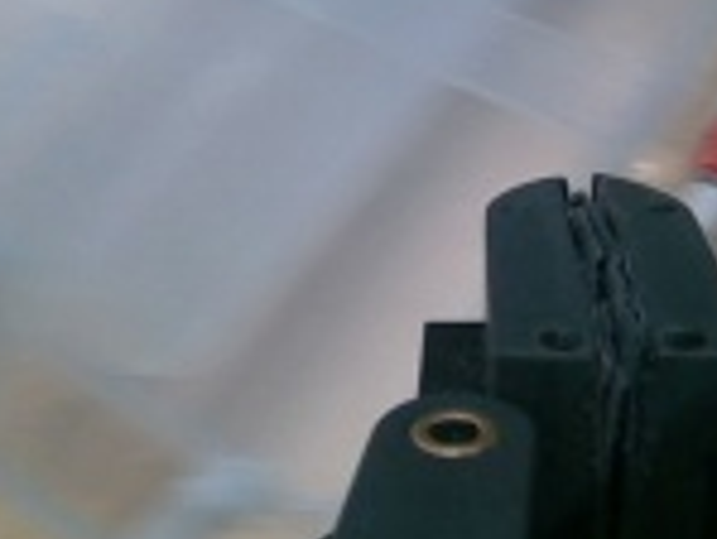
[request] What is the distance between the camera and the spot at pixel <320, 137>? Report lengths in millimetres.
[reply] Around 365 mm.
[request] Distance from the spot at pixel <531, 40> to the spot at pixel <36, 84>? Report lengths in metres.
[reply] Somewhere around 0.177 m.
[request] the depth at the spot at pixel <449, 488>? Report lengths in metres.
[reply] I'd say 0.068 m.
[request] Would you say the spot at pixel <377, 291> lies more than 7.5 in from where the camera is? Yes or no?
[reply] Yes.
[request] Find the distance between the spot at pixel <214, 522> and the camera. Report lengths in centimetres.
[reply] Maybe 30.7 cm.
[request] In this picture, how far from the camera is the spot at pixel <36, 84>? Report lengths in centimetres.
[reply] Close to 37.1 cm.
